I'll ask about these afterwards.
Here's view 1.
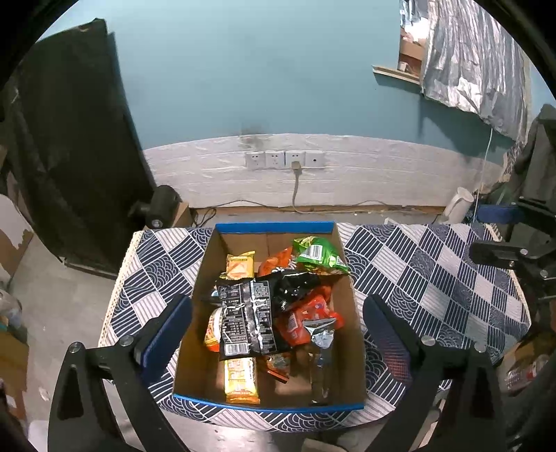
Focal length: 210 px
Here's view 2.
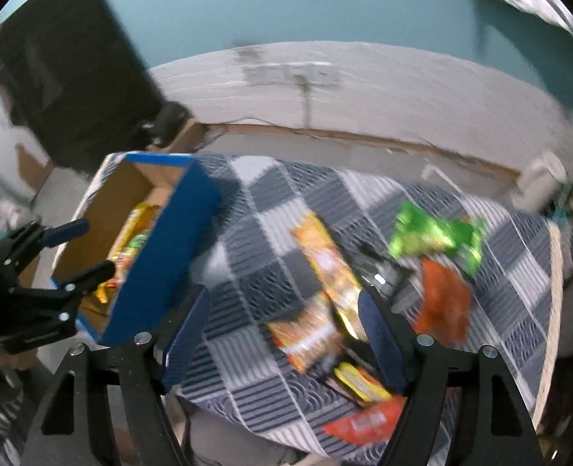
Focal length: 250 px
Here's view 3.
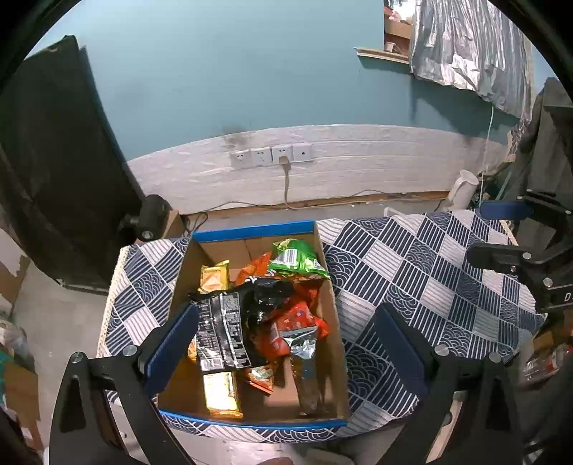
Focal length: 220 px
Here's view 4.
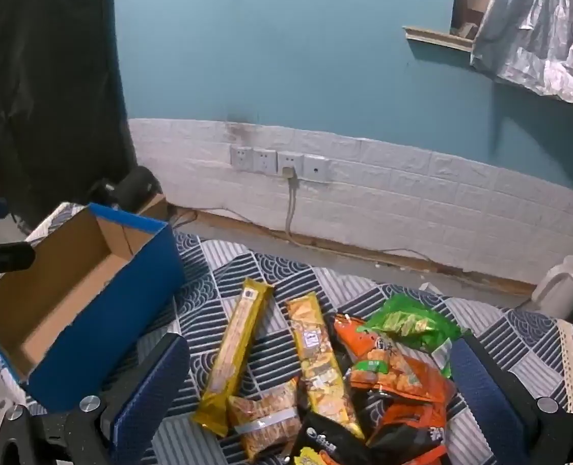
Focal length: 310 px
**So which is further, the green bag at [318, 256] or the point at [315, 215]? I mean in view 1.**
The point at [315, 215] is farther.

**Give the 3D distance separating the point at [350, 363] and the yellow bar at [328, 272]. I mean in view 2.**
approx 116 millimeters

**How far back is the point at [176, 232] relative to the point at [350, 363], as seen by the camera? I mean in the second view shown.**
I'd say 115 millimeters.

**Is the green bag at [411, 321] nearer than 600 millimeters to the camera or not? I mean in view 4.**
yes

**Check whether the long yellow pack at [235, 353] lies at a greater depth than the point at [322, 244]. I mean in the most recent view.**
no

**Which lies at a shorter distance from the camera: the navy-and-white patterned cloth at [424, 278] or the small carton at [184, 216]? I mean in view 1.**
The navy-and-white patterned cloth, by the look of it.

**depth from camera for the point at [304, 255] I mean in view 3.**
It's about 294 millimeters away.

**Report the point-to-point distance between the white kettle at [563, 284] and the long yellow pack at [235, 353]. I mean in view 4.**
Approximately 872 millimeters.

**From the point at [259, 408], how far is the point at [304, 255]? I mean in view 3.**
Best guess: 248 millimeters.

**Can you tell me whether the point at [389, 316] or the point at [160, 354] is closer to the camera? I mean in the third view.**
the point at [160, 354]

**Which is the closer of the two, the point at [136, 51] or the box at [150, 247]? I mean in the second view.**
The box at [150, 247] is in front.

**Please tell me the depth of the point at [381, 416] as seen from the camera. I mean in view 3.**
231 millimeters from the camera.

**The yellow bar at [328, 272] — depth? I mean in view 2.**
The yellow bar at [328, 272] sits about 302 millimeters away.

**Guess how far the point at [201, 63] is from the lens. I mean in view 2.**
That's 762 millimeters.

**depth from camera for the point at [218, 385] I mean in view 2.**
It's roughly 281 millimeters from the lens.

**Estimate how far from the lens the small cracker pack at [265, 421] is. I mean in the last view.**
About 271 millimeters from the camera.

